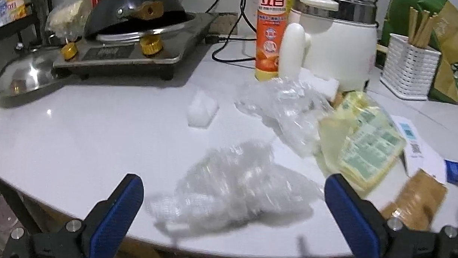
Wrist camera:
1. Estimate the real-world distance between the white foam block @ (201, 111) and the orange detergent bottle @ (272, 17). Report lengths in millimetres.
My estimate is 199 mm.
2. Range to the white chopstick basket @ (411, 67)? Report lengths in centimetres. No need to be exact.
Somewhere near 34 cm.
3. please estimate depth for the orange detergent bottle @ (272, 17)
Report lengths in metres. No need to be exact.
Close to 0.36 m.
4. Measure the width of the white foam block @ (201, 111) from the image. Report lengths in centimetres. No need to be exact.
Around 4 cm, I'd say.
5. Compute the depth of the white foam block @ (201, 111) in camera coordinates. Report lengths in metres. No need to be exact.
Roughly 0.31 m from the viewpoint.
